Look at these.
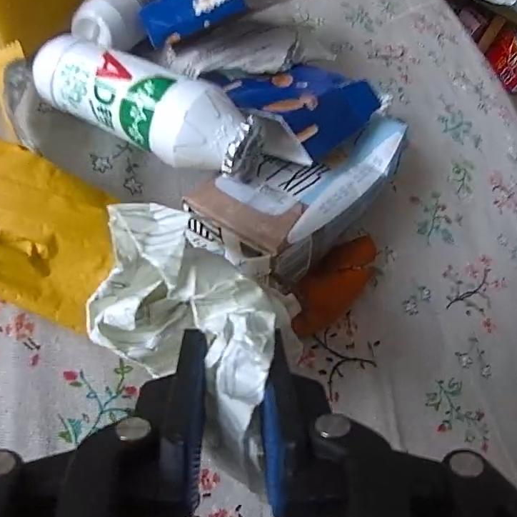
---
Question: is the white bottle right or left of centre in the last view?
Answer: Left

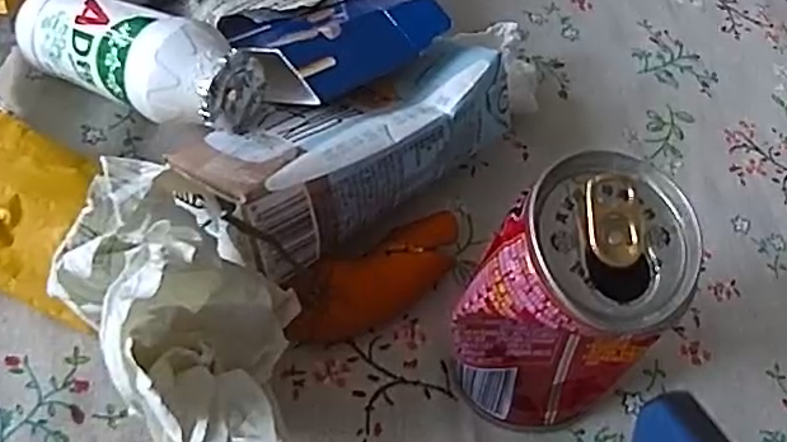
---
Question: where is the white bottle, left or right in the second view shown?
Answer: Left

